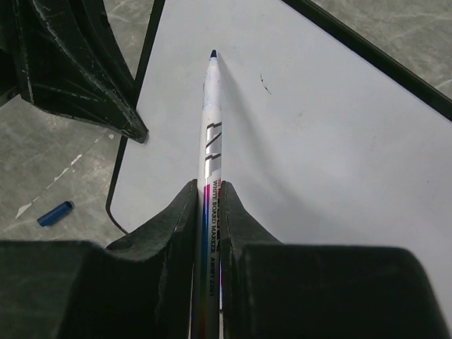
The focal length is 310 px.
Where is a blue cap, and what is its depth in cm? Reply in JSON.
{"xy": [52, 217], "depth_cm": 35.8}
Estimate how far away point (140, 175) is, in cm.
26.0
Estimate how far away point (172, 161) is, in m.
0.230
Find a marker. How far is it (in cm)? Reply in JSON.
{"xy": [204, 327], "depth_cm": 9.9}
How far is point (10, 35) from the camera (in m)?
0.164
